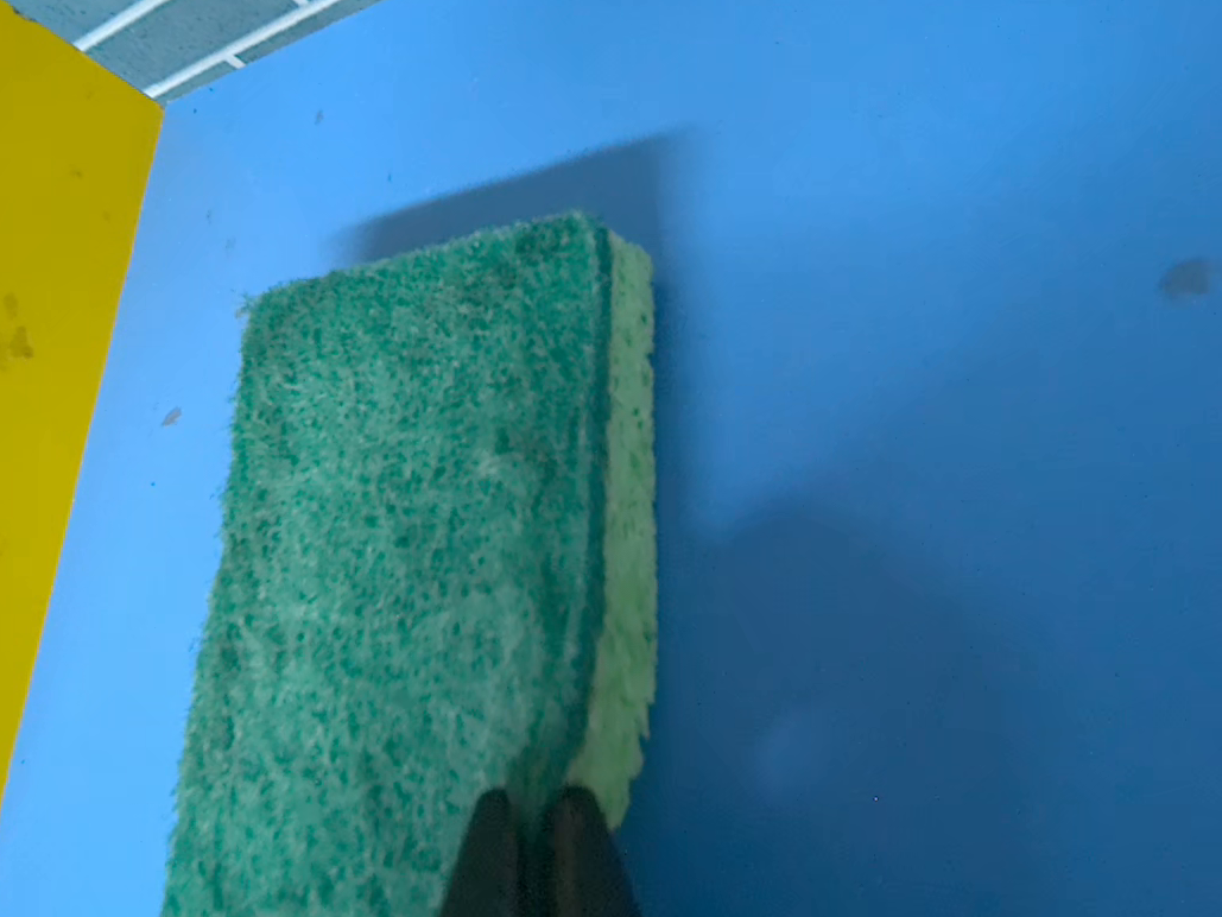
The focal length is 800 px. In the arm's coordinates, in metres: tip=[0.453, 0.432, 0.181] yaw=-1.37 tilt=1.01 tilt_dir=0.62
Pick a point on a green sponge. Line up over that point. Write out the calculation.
Green sponge: pixel (404, 550)
Spot straight below the gripper: (589, 818)
Gap right in the image ≈ -0.015 m
Gap up in the image ≈ 0.032 m
Image right, in the arm's axes = (cos(yaw), sin(yaw)) = (cos(-1.37), sin(-1.37)) = (0.199, -0.980)
Image up, in the arm's axes = (-sin(yaw), cos(yaw)) = (0.980, 0.199)
Move = gap right × image right + gap up × image up = -0.015 × (0.199, -0.980) + 0.032 × (0.980, 0.199) = (0.028, 0.021) m
Target = tip + move = (0.453, 0.432) + (0.028, 0.021) = (0.481, 0.453) m
Length of the move = √(0.028² + 0.021²) = 0.035 m
Lined up already (within 0.02 m)? 0.035 ≥ 0.02, so no
